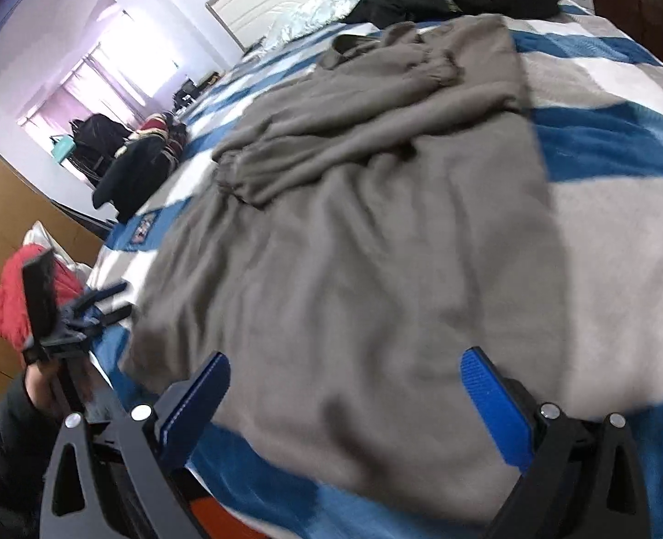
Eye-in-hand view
[request] how much further back is the point at (178, 104) compared to the point at (392, 79)
Measure in inches. Digits only.
[reply] 75.1
[request] Estimate the distance between the camera and the collar located at (359, 45). Measure in inches. Digits only.
[reply] 19.1
[request] Now determine: the point at (256, 60) or the point at (544, 387), which is farther from the camera?
[reply] point at (256, 60)
[request] Compare the point at (185, 139) with the point at (399, 132): which one is closer to the camera?
[reply] point at (399, 132)
[request] Estimate how far from the lens the point at (470, 357) is. Measure in inches. Digits only.
[reply] 3.9
[request] I need the actual distance from the point at (470, 357) to the collar located at (359, 45), not the on-screen one. Measure in inches. Digits only.
[reply] 26.3
